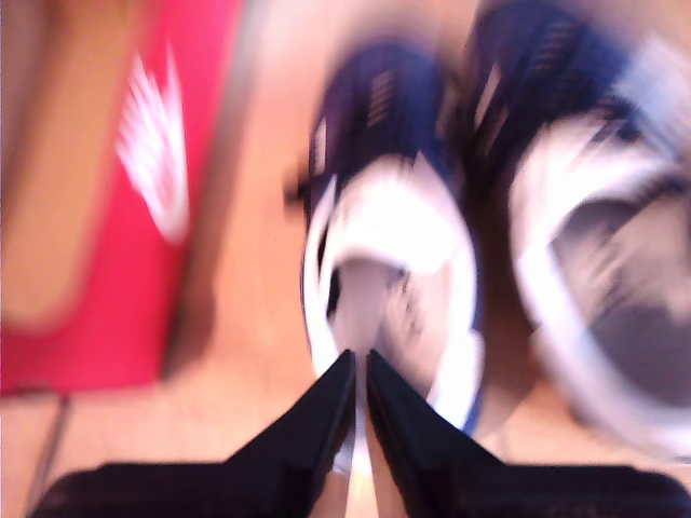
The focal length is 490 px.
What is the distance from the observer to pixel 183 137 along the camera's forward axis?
0.319m

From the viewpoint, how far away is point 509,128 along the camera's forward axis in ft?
0.796

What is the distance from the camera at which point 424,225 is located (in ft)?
0.676

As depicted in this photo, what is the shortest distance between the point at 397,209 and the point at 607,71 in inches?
4.51

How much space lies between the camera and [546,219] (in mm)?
192

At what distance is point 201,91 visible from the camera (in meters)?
0.336

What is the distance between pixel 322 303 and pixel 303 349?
0.095 metres

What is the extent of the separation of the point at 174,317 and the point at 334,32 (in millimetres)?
242

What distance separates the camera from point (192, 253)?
0.356 meters

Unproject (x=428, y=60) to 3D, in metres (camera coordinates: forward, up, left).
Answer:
(0.279, 0.112, -0.043)

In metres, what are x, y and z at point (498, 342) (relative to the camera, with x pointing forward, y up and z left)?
(0.270, -0.046, -0.080)

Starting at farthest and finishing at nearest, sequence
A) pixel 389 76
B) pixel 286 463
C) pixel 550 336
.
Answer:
pixel 389 76, pixel 550 336, pixel 286 463

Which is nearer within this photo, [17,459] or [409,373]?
[409,373]

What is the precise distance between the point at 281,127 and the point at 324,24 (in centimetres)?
9.0

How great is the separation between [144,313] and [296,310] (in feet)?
0.316

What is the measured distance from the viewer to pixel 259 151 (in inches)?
14.28

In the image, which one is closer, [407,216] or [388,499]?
[388,499]

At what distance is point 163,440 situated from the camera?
323 mm

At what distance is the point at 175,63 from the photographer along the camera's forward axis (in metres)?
0.305

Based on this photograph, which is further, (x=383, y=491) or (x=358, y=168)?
(x=358, y=168)

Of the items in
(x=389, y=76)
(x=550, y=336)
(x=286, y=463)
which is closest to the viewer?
(x=286, y=463)

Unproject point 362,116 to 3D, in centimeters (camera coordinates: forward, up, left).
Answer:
(26.0, 7.6, -0.5)
